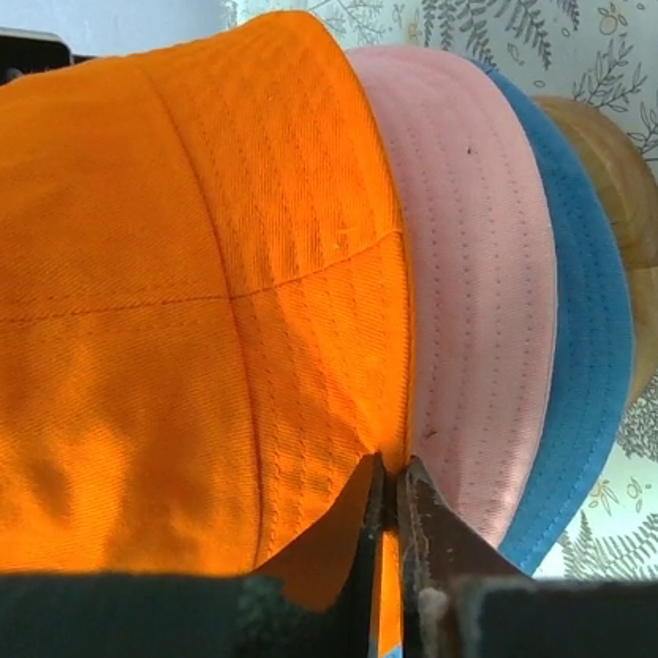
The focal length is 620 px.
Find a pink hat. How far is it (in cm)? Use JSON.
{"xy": [456, 139], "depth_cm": 14.1}
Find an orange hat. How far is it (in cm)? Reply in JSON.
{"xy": [149, 298], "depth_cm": 12.5}
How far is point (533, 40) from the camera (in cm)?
26.3
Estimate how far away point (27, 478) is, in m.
0.119
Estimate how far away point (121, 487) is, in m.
0.124
